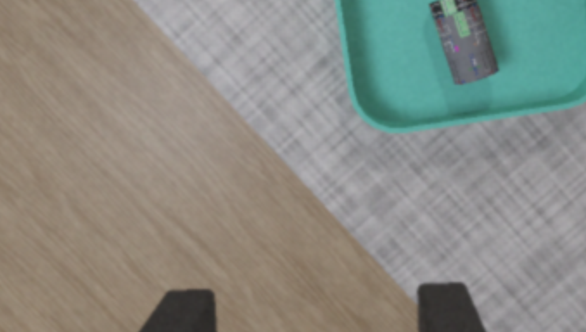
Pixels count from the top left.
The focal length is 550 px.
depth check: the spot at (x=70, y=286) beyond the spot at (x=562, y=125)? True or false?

True

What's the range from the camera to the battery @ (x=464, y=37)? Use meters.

0.353 meters

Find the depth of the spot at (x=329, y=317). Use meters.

1.320 meters

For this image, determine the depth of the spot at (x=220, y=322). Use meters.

1.351 meters

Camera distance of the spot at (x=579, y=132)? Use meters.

0.395 meters

